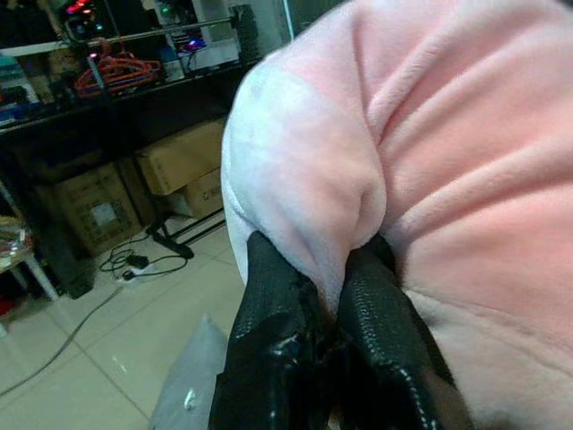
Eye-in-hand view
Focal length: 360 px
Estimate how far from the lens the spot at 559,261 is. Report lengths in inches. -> 2.9 inches.
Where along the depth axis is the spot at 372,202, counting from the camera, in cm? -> 7.6 centimetres.
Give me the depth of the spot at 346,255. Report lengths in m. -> 0.069 metres.
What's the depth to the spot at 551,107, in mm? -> 88 millimetres.
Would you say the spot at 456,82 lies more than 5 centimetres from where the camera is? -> Yes.
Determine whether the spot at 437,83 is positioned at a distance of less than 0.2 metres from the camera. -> Yes.
